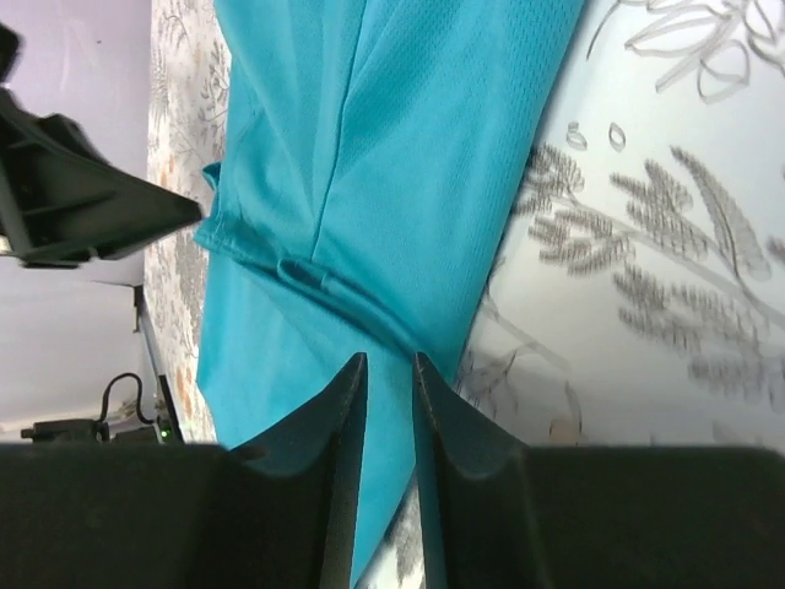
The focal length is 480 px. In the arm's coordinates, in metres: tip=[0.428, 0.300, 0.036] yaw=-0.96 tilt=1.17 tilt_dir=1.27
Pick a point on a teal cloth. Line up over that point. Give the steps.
Teal cloth: pixel (383, 115)
Going straight down, the gripper lands at: (439, 355)
Gap right in the image ≈ -0.016 m
Gap up in the image ≈ 0.081 m
Image right, in the arm's axes = (cos(yaw), sin(yaw)) = (cos(-0.96), sin(-0.96)) = (0.574, -0.819)
Image up, in the arm's axes = (-sin(yaw), cos(yaw)) = (0.819, 0.574)
Move = gap right * image right + gap up * image up = -0.016 * (0.574, -0.819) + 0.081 * (0.819, 0.574) = (0.057, 0.060) m
Goal = tip + move = (0.428, 0.300) + (0.057, 0.060) = (0.485, 0.360) m
Length of the move = sqrt(0.057^2 + 0.060^2) = 0.083 m
Lined up before moving (within 0.02 m)? 0.083 >= 0.02, so no
